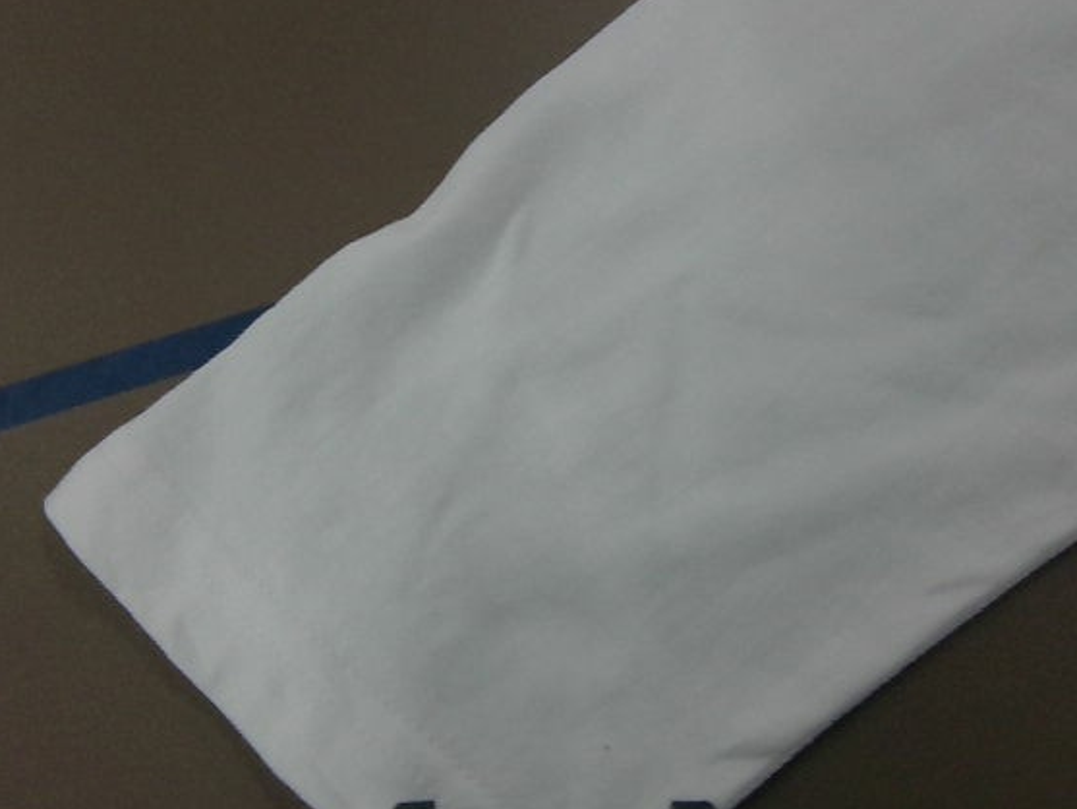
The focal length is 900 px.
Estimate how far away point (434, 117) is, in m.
0.211
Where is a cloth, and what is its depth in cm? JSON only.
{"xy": [615, 463], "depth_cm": 17.9}
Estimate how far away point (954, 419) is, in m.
0.179
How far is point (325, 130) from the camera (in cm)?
21.1
